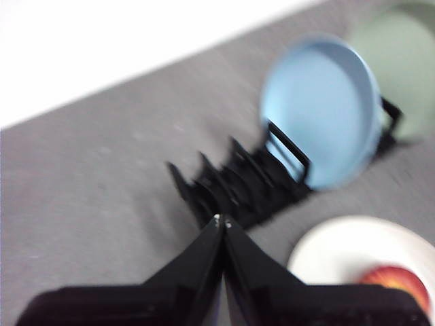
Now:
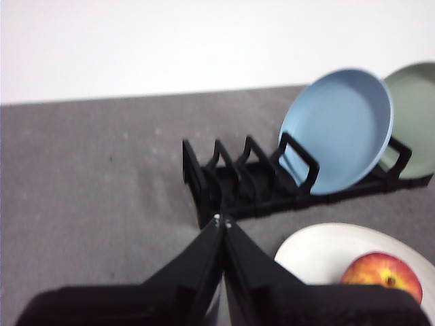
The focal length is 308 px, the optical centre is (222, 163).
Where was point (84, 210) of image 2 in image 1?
[94, 258]
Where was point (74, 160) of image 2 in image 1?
[65, 198]
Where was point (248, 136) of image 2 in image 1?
[231, 138]
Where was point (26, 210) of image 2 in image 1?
[41, 273]
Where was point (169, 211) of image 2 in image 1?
[174, 237]
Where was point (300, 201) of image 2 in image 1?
[298, 195]
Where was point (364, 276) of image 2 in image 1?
hidden
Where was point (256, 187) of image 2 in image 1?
[252, 191]
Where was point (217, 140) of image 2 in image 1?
[202, 154]
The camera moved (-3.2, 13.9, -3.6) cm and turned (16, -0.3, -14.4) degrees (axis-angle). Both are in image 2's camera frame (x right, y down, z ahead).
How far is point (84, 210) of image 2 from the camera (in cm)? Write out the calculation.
In image 1: (94, 258)
Lens distortion: small
With the camera's turn undone = (94, 258) rotated by (-16, 0.3, 14.4) degrees = (47, 321)
Shift in y = 321 - 210 = 111 px
Pixels from centre = 321 - 163 = 158 px
Depth = (focal length × move down - pixels from centre × move ahead) / shift = (308 × 13.9 - 158 × (-3.6)) / 111 = (4281.2 - (-568.8)) / 111 = 4850 / 111 = 43.7 cm
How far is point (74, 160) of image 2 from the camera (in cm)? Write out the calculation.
In image 1: (65, 198)
Lens distortion: small
With the camera's turn undone = (65, 198) rotated by (-16, 0.3, 14.4) degrees = (43, 245)
Shift in y = 245 - 160 = 85 px
Pixels from centre = 245 - 163 = 82 px
Depth = (focal length × move down - pixels from centre × move ahead) / shift = (308 × 13.9 - 82 × (-3.6)) / 85 = (4281.2 - (-295.2)) / 85 = 4576.4 / 85 = 53.8 cm
